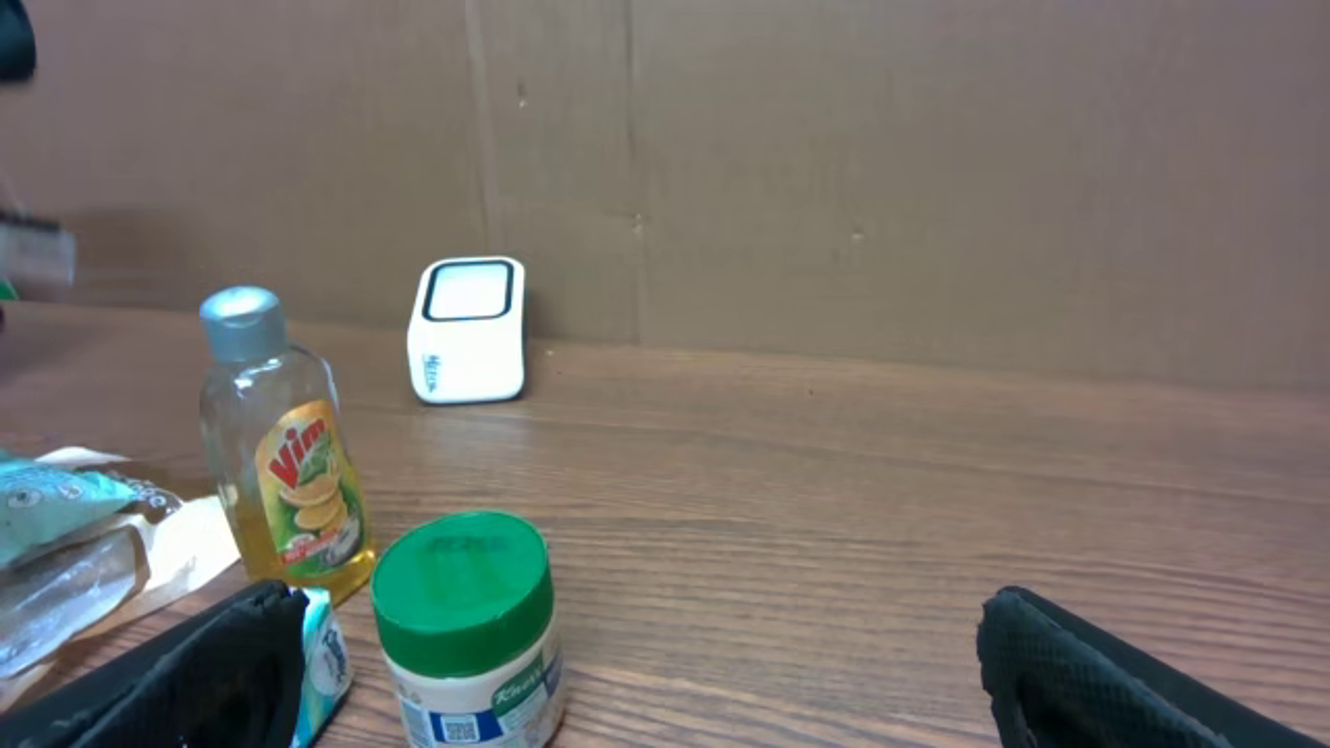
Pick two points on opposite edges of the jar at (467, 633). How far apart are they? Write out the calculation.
Actual size ≈ 6.0 cm
Endpoints: (383, 642), (554, 624)
Size in the image = √((554 − 383)² + (642 − 624)²) = 172 px
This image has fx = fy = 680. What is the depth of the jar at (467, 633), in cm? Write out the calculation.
Distance = focal length × actual size / size in the image = 680 × 6.0 / 172 = 23.7 cm
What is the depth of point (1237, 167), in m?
0.48
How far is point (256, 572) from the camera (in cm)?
33.1
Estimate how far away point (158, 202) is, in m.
0.74
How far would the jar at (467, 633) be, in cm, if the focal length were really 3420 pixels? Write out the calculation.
Distance = focal length × actual size / size in the image = 3420 × 6.0 / 172 = 119.3 cm
